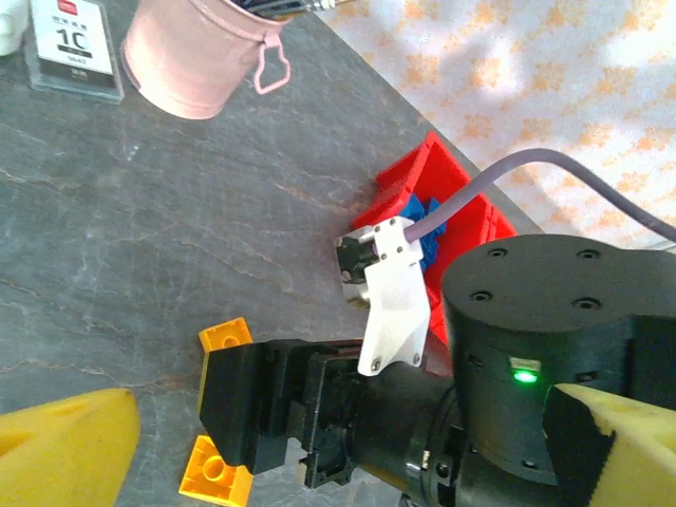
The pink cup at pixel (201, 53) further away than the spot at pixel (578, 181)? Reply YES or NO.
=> NO.
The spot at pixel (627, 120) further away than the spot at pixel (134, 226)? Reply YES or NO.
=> YES.
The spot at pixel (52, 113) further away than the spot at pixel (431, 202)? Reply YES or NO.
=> NO.
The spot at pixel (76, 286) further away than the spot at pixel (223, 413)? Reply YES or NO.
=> YES.
